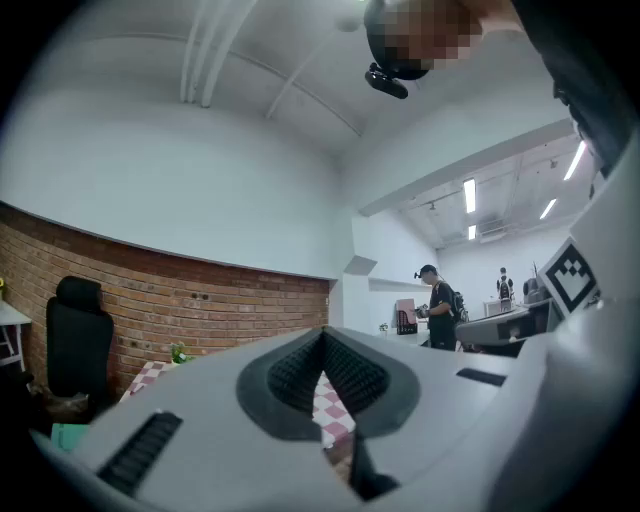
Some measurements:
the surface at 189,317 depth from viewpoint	0.723 meters
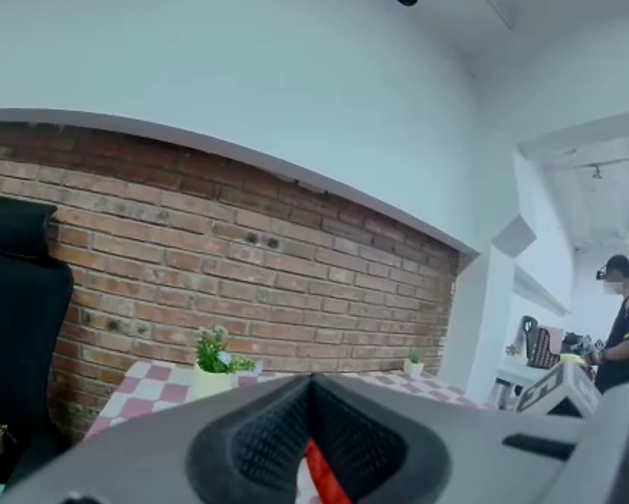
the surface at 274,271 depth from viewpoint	0.714 meters
